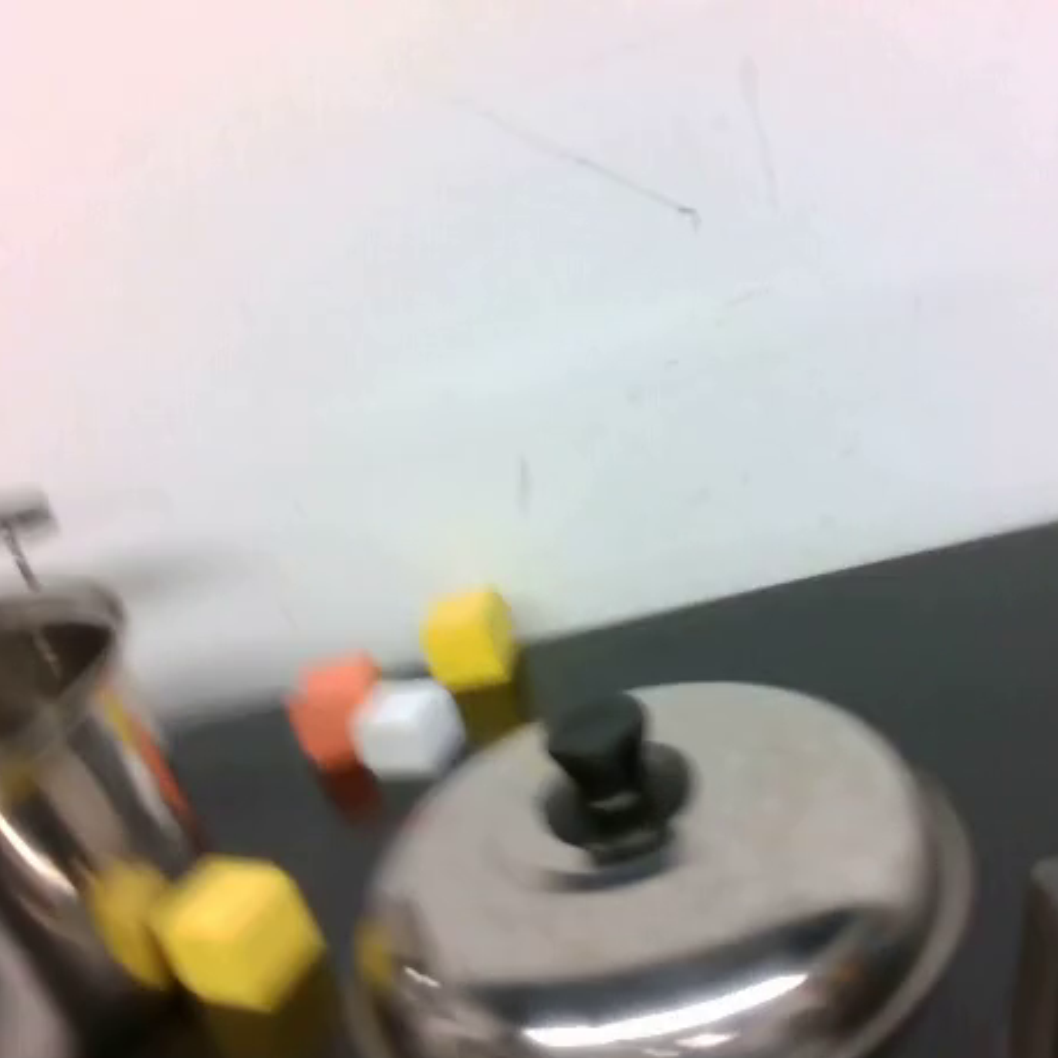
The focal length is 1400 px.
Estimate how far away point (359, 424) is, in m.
0.687
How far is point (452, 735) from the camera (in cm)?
63.2
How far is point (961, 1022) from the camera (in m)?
0.410
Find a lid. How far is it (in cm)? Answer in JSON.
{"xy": [688, 892], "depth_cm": 42.7}
